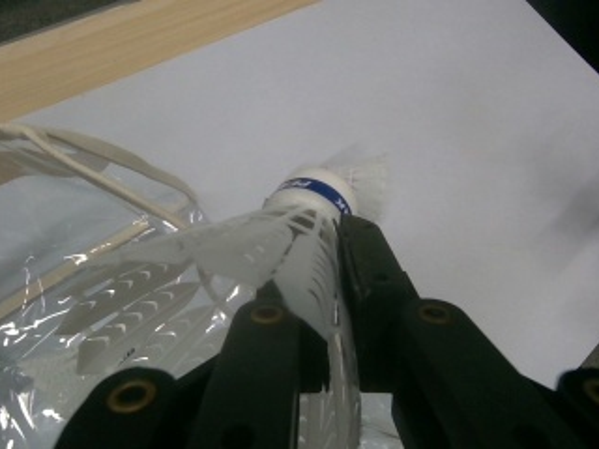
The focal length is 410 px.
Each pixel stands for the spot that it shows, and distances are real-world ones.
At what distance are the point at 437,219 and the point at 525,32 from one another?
1.122 ft

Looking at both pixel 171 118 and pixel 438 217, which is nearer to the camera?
pixel 171 118

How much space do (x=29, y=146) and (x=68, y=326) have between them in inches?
6.59

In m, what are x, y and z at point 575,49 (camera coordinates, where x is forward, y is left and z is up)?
(0.601, -0.404, 0.256)

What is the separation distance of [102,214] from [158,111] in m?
0.12

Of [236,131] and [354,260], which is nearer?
[354,260]

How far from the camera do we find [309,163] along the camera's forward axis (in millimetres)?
419

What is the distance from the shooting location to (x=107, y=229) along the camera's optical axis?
346mm

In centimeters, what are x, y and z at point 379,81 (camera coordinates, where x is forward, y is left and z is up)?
(48.0, -9.3, 16.8)

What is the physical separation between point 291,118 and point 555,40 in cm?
42.6

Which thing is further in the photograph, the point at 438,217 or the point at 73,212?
the point at 438,217

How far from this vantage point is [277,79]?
1.460ft

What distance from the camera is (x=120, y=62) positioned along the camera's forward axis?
1.400 ft

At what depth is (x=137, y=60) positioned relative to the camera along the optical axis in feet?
1.42

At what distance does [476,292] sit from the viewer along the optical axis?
1.365 feet

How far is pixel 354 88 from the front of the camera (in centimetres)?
46.7

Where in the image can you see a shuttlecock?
(304,249)

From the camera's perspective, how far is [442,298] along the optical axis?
0.40m
